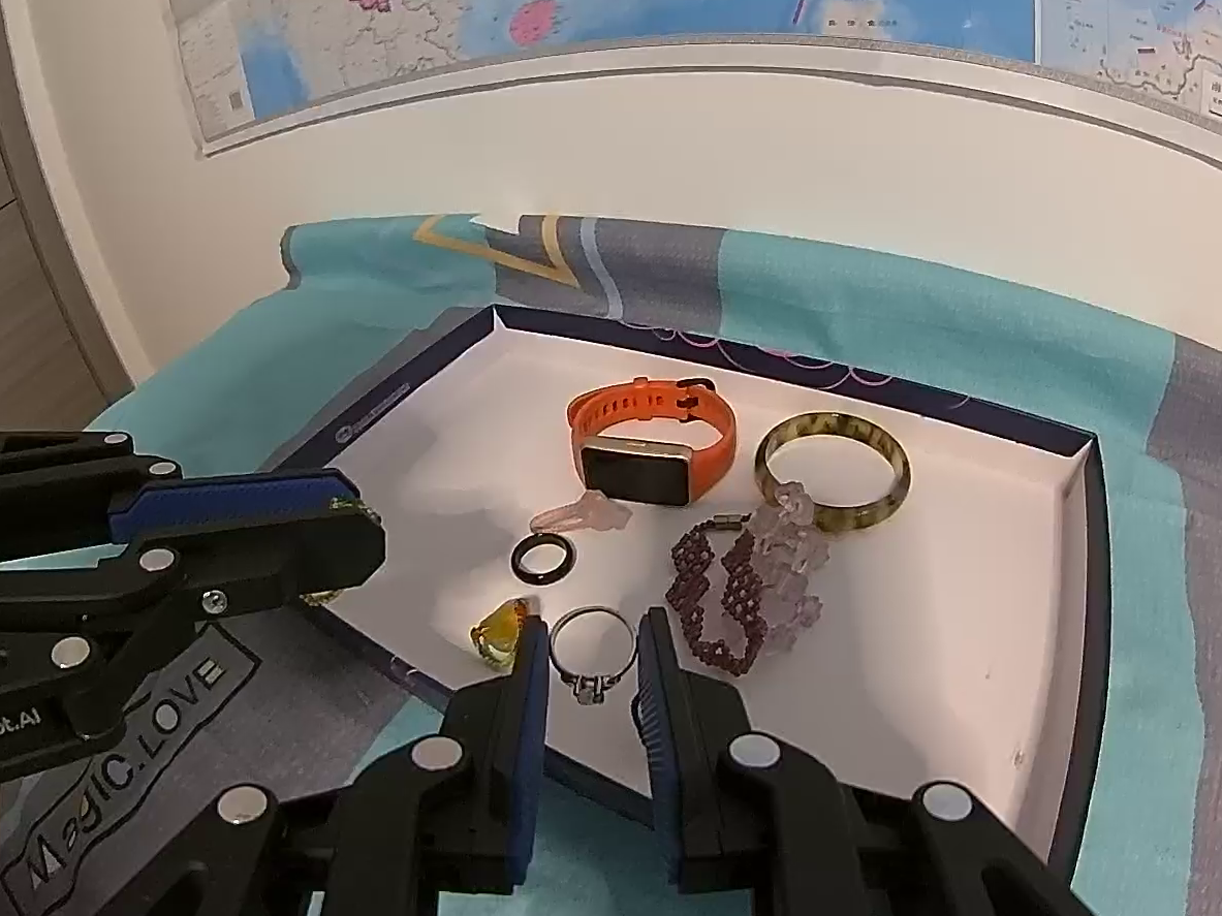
The breadth of the orange-strapped smartwatch at (628, 469) is about 61 mm.
The orange-strapped smartwatch at (628, 469) lies at roughly 231 mm from the camera.
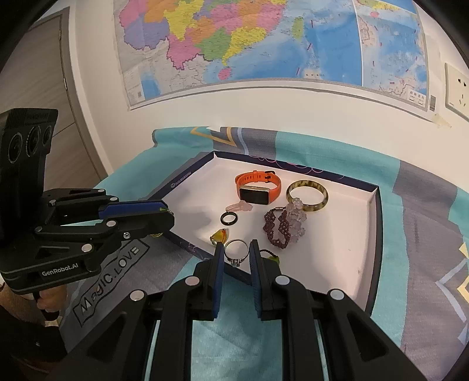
The orange-strapped smartwatch at (253, 195) lies at roughly 241 mm from the camera.
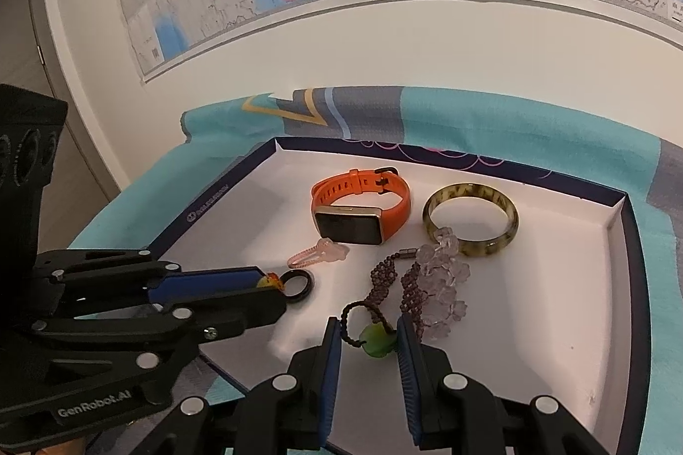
The orange watch at (347, 224) lies at roughly 180 mm from the camera.
